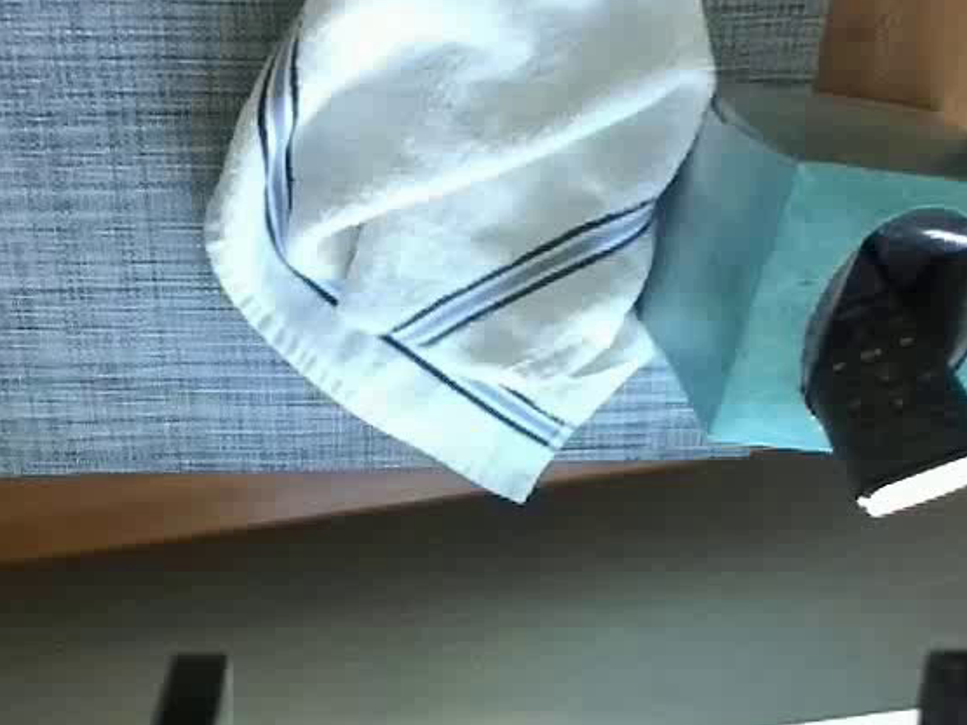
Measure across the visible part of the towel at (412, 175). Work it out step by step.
Actual size ≈ 18.3 cm
Edge pixels: (231, 135), (651, 230)
Size in pixels = √((651 − 231)² + (230 − 135)²) = 431 px
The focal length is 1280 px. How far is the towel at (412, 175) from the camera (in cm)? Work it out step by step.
Depth = focal length × actual size ÷ size in pixels = 1280 × 18.3 ÷ 431 = 54.3 cm
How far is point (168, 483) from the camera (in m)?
0.65
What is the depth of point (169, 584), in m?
0.75
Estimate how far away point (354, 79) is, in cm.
51.5
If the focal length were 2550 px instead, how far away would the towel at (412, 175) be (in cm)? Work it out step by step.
Depth = focal length × actual size ÷ size in pixels = 2550 × 18.3 ÷ 431 = 108.3 cm
